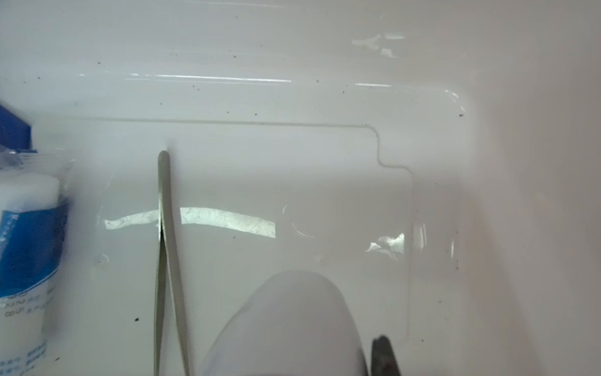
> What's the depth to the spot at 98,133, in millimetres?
186 millimetres
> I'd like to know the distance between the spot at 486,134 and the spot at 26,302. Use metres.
0.227 metres
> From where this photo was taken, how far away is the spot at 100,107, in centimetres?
18.4 centimetres
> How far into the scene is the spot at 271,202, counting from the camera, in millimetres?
187 millimetres
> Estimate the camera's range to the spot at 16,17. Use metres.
0.181 metres
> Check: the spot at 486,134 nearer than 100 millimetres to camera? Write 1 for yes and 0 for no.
0
